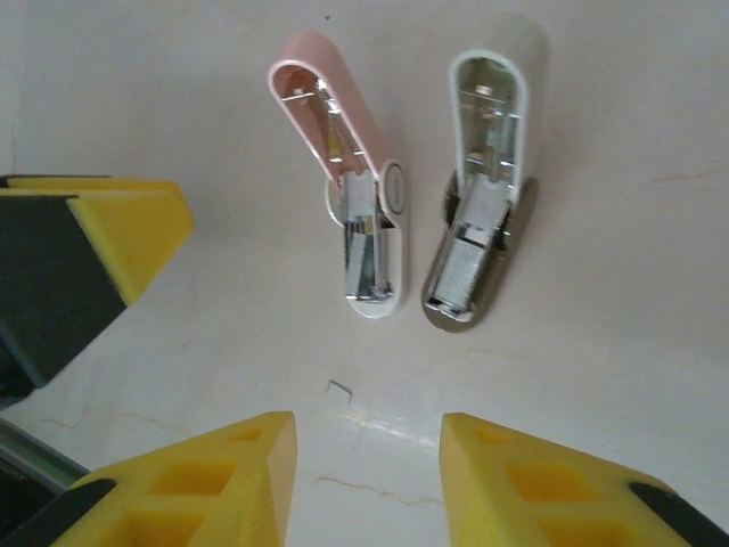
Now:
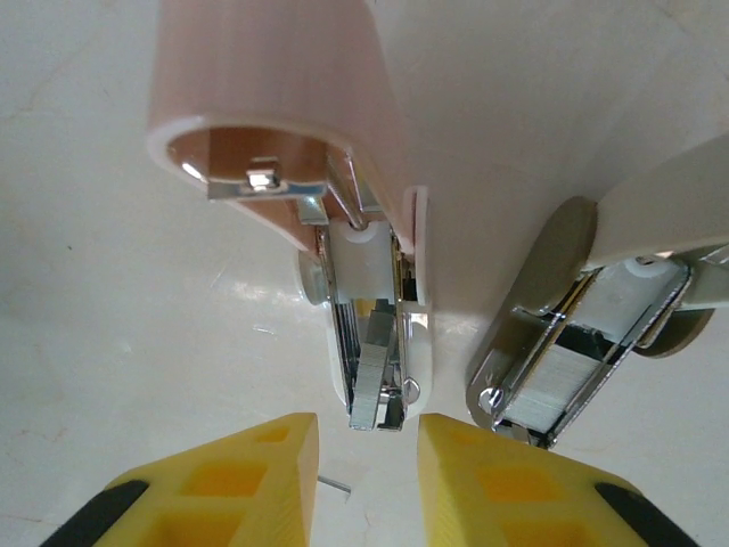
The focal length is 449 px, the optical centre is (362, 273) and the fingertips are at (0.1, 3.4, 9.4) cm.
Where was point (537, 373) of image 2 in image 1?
[450, 260]
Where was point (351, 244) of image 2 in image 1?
[355, 181]
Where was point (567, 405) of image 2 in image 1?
[472, 285]
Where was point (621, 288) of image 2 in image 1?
[485, 198]
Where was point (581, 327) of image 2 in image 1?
[471, 227]
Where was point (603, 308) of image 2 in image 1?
[479, 212]
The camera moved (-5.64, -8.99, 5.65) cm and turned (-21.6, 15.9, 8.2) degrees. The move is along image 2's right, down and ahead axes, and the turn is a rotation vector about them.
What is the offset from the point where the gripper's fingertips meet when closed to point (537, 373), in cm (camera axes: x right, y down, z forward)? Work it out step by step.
Match in image 1: (450, 260)
Lens distortion: small
Corrected for the turn = (450, 260) rotated by (21.6, -15.9, -8.2) degrees = (309, 77)
Parallax in y = 77 − 373 = -296 px
Pixels from centre = 77 − 273 = -196 px
Depth = (focal length × move down − pixels from centre × move ahead) / parallax = (449 × (-8.99) − (-196) × 5.65) / (-296) = (-4036.51 − (-1107.4)) / (-296) = -2929.11 / (-296) = 9.9 cm
Right of the camera = (x − centre x) × depth / focal length = (537 − 362) × 9.9 / 449 = 3.9 cm
Down from the camera = (y − centre y) × depth / focal length = (373 − 273) × 9.9 / 449 = 2.2 cm
Offset = (right, down, depth) − fingertips = (3.9, 2.2, 9.9) − (0.1, 3.4, 9.4) = (3.8, -1.2, 0.5) cm
If I closed now, would that point be between the fingertips? maybe
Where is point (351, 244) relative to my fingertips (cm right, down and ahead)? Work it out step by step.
Match in image 1: (355, 181)
Lens distortion: small
Corrected for the turn = (355, 181) rotated by (21.6, -15.9, -8.2) degrees = (182, -20)
Parallax in y = -20 − 244 = -264 px
Pixels from centre = -20 − 273 = -293 px
Depth = (focal length × move down − pixels from centre × move ahead) / parallax = (449 × (-8.99) − (-293) × 5.65) / (-264) = (-4036.51 − (-1655.45)) / (-264) = -2381.06 / (-264) = 9.0 cm
Right of the camera = (x − centre x) × depth / focal length = (351 − 362) × 9.0 / 449 = -0.2 cm
Down from the camera = (y − centre y) × depth / focal length = (244 − 273) × 9.0 / 449 = -0.6 cm
Offset = (right, down, depth) − fingertips = (-0.2, -0.6, 9.0) − (0.1, 3.4, 9.4) = (-0.3, -4.0, -0.4) cm
If I closed now, would that point be between the fingertips? no
